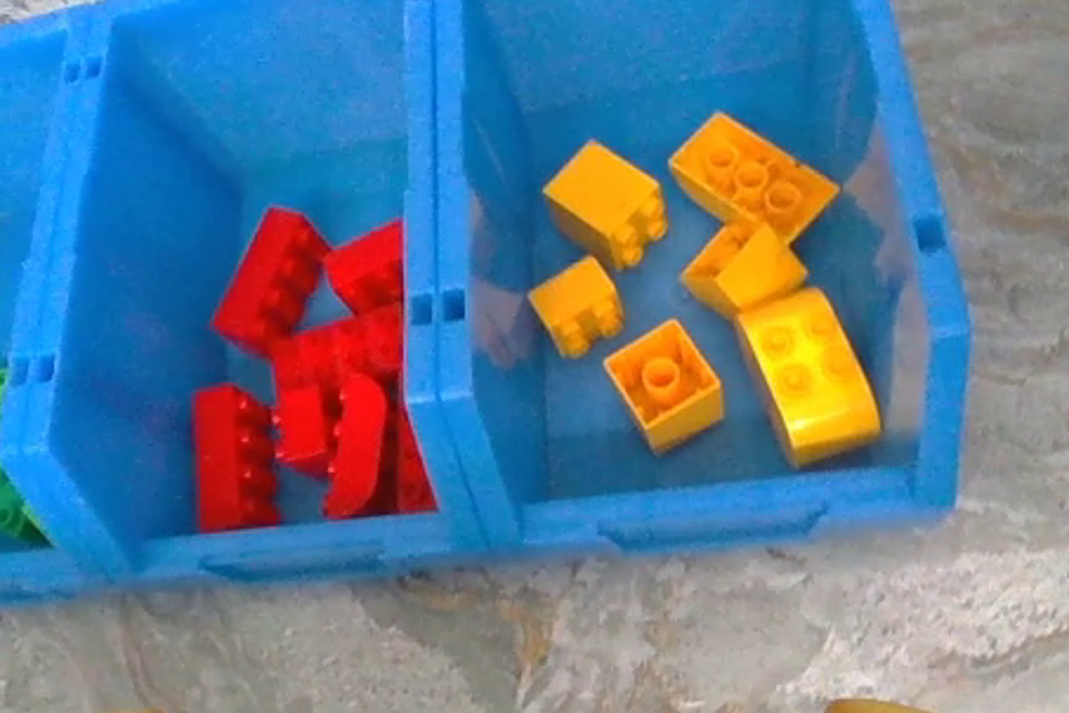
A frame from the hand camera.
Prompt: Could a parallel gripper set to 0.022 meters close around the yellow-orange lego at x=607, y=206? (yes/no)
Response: no

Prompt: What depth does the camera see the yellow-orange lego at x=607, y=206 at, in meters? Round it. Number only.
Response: 0.38

